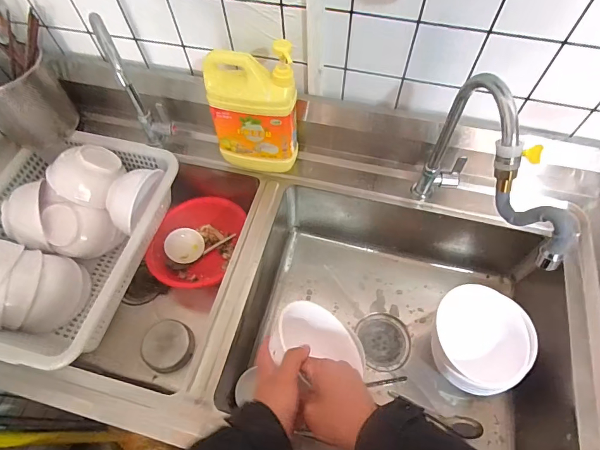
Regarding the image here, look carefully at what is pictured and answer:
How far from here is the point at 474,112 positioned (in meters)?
0.649

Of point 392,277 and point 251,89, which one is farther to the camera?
point 392,277

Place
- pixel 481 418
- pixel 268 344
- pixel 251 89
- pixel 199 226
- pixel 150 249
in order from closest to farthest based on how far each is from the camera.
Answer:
1. pixel 268 344
2. pixel 251 89
3. pixel 481 418
4. pixel 150 249
5. pixel 199 226

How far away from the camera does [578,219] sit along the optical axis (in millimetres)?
673

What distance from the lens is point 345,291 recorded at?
2.726ft

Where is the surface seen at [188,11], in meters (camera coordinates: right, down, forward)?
(-0.193, -0.371, 0.650)

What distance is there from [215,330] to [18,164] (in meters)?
0.579

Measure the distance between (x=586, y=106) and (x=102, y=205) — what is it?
0.892 metres

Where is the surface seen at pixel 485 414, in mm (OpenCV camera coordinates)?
(340, 350, 689)

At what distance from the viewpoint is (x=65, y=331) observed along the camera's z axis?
28.79 inches

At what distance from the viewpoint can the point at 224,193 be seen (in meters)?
0.953

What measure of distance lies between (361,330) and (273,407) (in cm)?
40.5

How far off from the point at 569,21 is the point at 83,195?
85.4 centimetres

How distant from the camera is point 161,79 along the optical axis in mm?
821

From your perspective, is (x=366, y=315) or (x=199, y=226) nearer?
(x=366, y=315)

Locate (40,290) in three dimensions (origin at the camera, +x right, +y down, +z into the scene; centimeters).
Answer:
(-46.7, 11.8, 67.4)

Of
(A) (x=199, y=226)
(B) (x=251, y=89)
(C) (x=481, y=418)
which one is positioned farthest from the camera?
(A) (x=199, y=226)

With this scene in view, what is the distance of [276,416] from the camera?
40.8 centimetres

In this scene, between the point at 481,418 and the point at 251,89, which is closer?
the point at 251,89

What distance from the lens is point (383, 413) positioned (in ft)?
1.276

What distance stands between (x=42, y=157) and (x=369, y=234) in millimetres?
746

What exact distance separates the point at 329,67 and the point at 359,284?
455mm

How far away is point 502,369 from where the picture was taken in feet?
1.855
